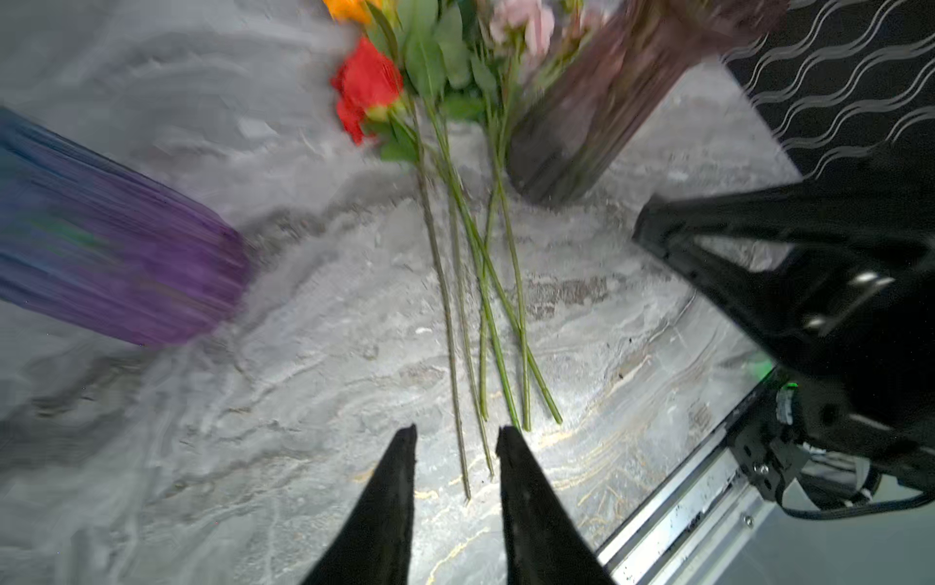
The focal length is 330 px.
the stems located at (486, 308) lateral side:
Right
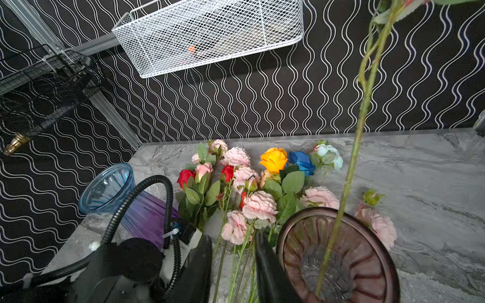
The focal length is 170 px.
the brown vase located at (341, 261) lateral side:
Right
